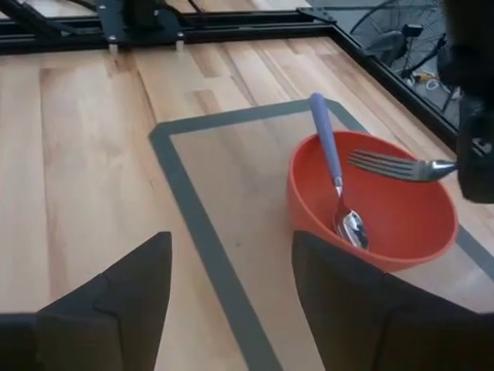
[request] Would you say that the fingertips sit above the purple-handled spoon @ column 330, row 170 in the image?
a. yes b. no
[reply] b
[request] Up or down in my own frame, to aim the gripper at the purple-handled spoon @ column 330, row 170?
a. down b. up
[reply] a
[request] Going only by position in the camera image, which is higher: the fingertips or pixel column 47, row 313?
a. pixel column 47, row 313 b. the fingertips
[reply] b
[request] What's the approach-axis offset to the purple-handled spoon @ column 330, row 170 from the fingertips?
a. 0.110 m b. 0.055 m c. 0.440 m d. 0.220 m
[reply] d
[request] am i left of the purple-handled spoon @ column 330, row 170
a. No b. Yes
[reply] b
